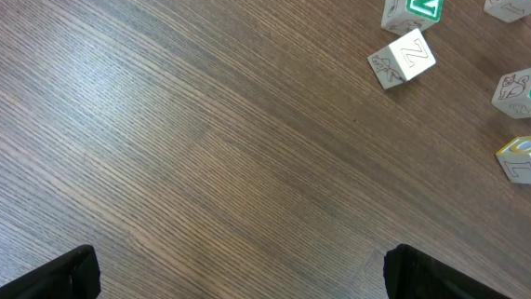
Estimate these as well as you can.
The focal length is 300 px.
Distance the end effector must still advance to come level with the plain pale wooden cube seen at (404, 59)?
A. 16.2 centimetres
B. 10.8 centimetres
A. 16.2 centimetres
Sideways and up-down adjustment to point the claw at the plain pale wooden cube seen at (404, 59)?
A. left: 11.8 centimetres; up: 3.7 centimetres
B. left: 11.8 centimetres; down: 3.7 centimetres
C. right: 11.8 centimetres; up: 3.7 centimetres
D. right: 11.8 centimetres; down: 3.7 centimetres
C. right: 11.8 centimetres; up: 3.7 centimetres
